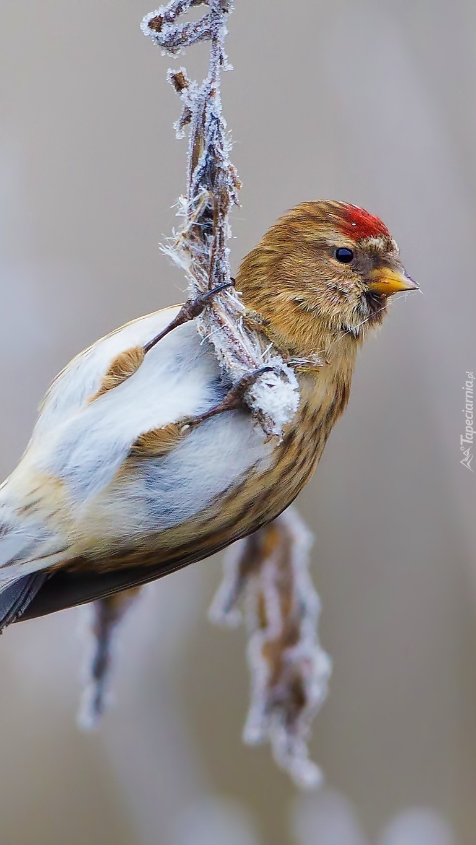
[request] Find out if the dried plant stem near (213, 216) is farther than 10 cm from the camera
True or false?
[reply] True
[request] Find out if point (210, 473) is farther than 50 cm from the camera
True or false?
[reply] False
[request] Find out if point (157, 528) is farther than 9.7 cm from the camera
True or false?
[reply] True
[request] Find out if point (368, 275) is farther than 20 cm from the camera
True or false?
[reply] True
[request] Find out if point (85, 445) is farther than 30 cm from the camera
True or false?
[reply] False
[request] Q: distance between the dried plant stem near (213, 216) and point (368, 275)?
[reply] My estimate is 0.050 m.
